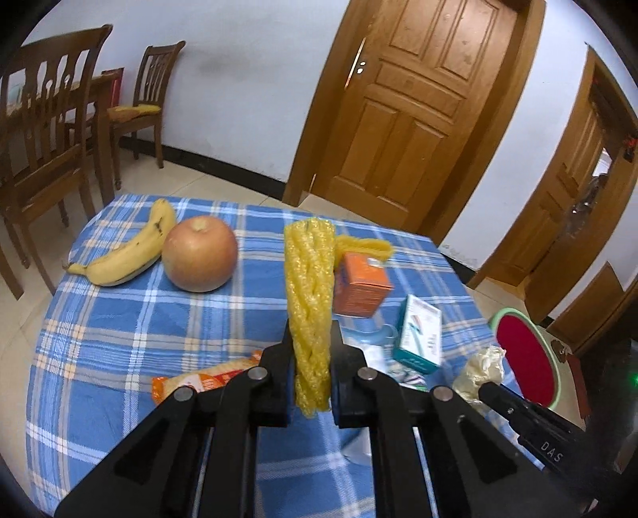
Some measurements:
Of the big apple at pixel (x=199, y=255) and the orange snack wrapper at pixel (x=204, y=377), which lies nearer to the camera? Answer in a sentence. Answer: In the comparison between the big apple at pixel (x=199, y=255) and the orange snack wrapper at pixel (x=204, y=377), the closer to the camera is the orange snack wrapper.
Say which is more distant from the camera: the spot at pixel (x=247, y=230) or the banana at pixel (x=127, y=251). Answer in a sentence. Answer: Seen from the camera, of the spot at pixel (x=247, y=230) and the banana at pixel (x=127, y=251) the further one is the spot at pixel (x=247, y=230).
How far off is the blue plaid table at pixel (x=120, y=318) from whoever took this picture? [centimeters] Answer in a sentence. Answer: The blue plaid table at pixel (x=120, y=318) is at a depth of 16.0 centimeters.
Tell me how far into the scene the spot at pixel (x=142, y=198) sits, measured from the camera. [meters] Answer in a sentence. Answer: From the lens, the spot at pixel (x=142, y=198) is about 0.279 meters away.
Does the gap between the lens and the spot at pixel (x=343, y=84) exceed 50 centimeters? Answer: Yes.
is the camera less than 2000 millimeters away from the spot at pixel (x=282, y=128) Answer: Yes.
